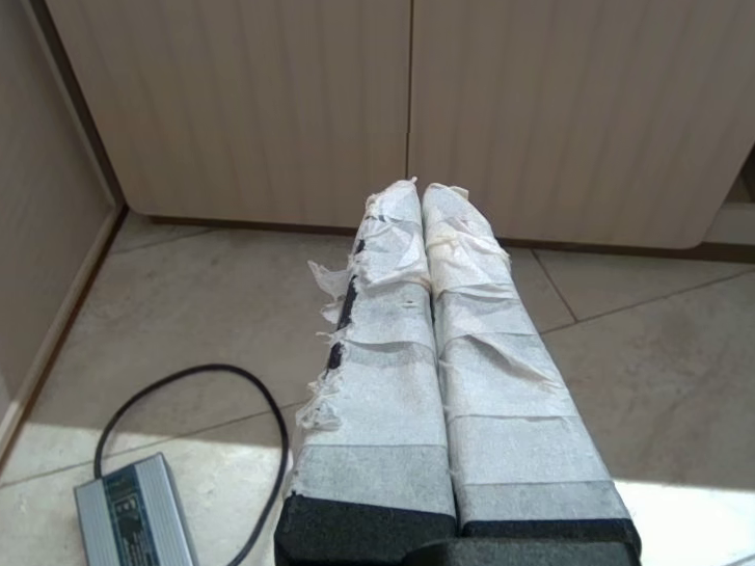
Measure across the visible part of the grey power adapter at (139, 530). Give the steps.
Physical span ≈ 10.8 cm
Opposite edges: (84, 544), (184, 520)
Apparent span = sqrt((184 - 84)^2 + (544 - 520)^2) = 103 px
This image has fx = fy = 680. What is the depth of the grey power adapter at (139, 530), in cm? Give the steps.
Distance from the camera = focal length * physical span / apparent span = 680 * 10.8 / 103 = 71.3 cm
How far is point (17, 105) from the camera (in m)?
0.839
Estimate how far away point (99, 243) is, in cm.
106.3
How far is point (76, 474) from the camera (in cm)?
84.4
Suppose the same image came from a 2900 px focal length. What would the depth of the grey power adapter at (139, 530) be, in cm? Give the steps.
Distance from the camera = focal length * physical span / apparent span = 2900 * 10.8 / 103 = 304.1 cm
